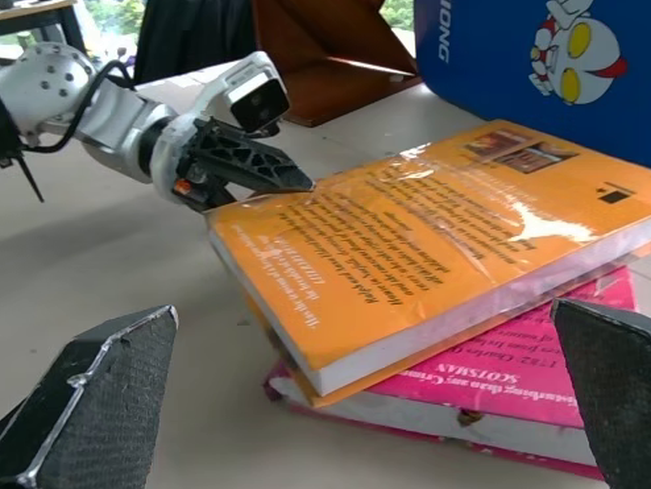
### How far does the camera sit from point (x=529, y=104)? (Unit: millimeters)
412

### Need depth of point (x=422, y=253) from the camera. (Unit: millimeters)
250

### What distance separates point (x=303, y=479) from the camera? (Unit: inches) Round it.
9

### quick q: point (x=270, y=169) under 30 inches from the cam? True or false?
true

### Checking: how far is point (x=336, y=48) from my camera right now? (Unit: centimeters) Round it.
63

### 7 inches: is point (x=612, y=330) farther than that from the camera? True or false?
false

